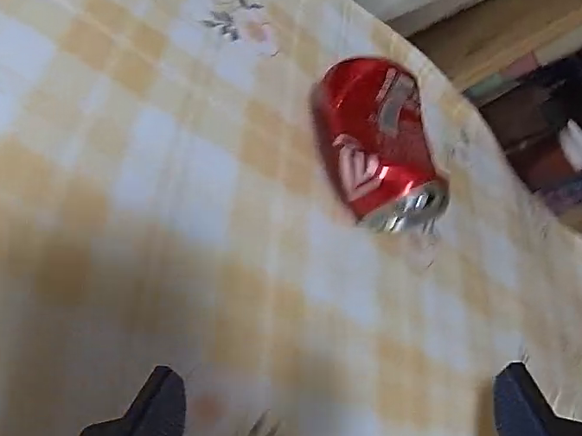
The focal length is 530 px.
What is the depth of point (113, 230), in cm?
18.9
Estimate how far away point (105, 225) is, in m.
0.187
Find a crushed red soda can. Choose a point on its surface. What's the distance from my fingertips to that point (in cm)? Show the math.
Where the fingertips would meet: at (335, 370), depth ~ 13.1 cm
Crushed red soda can: at (380, 146), depth ~ 29.0 cm
Ahead = object depth - fingertip depth = 29.0 - 13.1 = 15.9 cm
Right of the fingertips ~ 2.4 cm
Down from the fingertips ~ -8.2 cm
Straight-line distance = sqrt(ahead**2 + right**2 + down**2) = sqrt(15.9**2 + 2.4**2 + (-8.2)**2) = 18.1 cm
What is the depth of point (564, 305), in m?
0.598
